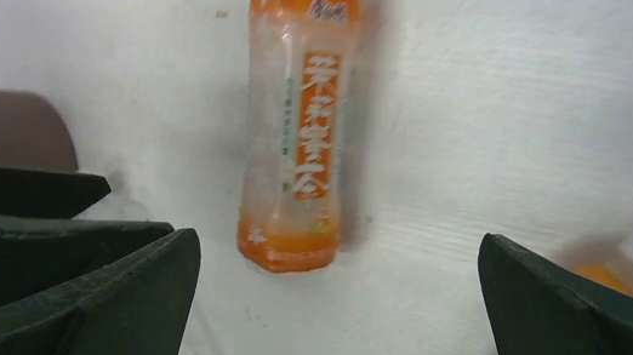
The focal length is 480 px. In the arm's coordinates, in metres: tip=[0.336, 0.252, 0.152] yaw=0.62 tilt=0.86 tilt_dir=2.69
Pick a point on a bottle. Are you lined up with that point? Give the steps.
Bottle: at (306, 9)
Spot straight below the gripper: (467, 184)
Gap right in the picture: about -0.072 m
Gap up in the picture: about 0.094 m
Picture right, in the arm's axes = (cos(yaw), sin(yaw)) = (cos(0.62), sin(0.62)) = (0.814, 0.581)
Picture up, in the arm's axes = (-sin(yaw), cos(yaw)) = (-0.581, 0.814)
Move = gap right * picture right + gap up * picture up = -0.072 * (0.814, 0.581) + 0.094 * (-0.581, 0.814) = (-0.113, 0.035) m
New position = tip + move = (0.336, 0.252) + (-0.113, 0.035) = (0.223, 0.287) m
Distance to move = sqrt((-0.113)^2 + 0.035^2) = 0.118 m
Lined up (within 0.02 m)? 0.118 >= 0.02, so no
